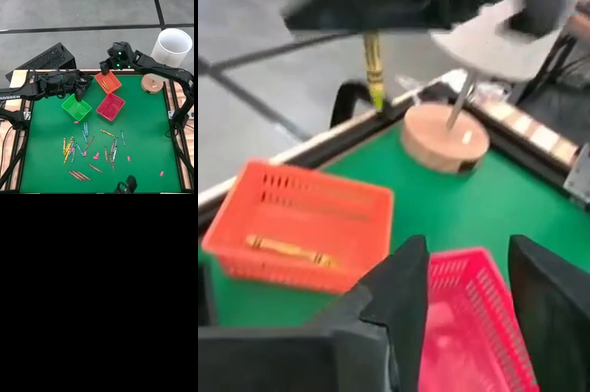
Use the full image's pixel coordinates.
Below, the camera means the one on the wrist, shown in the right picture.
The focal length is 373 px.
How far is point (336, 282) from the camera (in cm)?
35.4
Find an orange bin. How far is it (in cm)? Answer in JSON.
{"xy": [299, 225], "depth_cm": 40.5}
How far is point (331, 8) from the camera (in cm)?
20.6
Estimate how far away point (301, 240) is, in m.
0.398
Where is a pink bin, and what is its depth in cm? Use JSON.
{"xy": [459, 325], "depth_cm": 39.8}
